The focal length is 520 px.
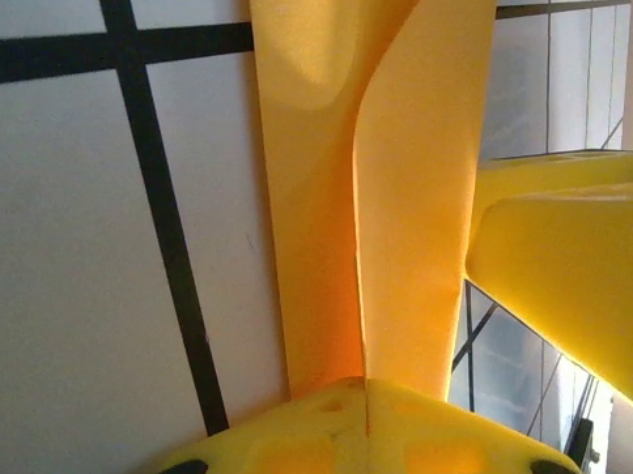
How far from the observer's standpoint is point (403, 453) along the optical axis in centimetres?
6.9

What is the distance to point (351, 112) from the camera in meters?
0.09

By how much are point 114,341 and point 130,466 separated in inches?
0.68

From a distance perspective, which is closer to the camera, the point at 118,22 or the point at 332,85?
the point at 118,22

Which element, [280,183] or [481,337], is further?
[481,337]

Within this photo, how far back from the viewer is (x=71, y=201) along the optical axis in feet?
0.19

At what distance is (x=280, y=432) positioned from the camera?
0.07 meters

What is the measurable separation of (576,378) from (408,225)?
34.4 centimetres

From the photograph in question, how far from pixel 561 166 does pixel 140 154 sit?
0.327 feet

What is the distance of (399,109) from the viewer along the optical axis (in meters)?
0.09

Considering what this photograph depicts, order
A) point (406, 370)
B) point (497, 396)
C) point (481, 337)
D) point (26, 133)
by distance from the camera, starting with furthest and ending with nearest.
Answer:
point (497, 396)
point (481, 337)
point (406, 370)
point (26, 133)

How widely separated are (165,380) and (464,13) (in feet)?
0.27

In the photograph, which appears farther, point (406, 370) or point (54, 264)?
point (406, 370)

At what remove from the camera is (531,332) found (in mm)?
239

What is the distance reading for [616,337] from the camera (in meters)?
0.07

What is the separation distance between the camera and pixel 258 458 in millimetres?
72

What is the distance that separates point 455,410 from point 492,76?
116mm

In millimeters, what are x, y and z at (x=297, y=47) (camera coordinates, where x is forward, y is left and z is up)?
(79, 3, 29)

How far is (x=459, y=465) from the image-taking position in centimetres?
7.3

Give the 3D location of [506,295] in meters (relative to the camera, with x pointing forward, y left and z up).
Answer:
(0.084, -0.031, -0.010)

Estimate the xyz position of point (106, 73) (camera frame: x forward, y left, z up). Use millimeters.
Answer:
(58, 23, 18)

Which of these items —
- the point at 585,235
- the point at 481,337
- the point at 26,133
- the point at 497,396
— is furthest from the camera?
the point at 497,396
